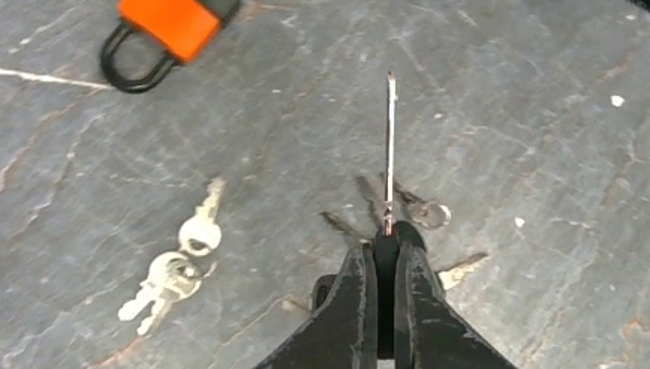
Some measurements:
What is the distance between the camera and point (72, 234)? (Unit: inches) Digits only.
12.6
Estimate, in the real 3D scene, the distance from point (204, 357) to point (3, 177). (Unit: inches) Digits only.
5.0
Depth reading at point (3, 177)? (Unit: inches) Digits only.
12.6
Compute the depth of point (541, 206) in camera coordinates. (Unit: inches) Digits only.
13.9
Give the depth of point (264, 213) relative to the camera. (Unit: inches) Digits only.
13.1
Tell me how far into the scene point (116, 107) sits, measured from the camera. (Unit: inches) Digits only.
13.0
